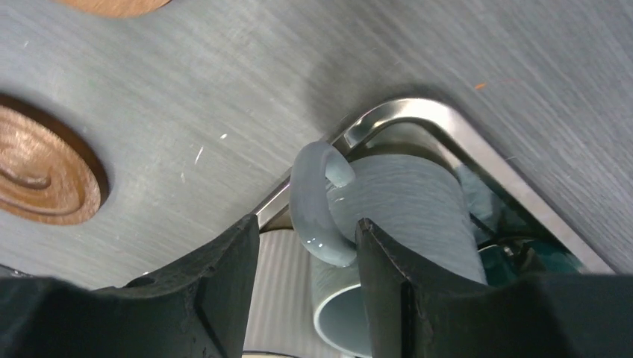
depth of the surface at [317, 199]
I'd estimate 12.9 cm.
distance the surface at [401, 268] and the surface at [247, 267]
Somewhere around 6.1 cm.
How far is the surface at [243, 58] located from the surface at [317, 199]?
About 9.0 cm.
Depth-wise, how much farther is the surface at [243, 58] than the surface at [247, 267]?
About 4.8 cm further away.
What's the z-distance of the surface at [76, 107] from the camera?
Roughly 19.6 cm from the viewpoint.
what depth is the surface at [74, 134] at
20.8 cm, roughly.
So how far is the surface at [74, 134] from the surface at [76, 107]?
It comes to 2.2 cm.
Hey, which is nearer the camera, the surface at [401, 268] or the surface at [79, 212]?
the surface at [401, 268]
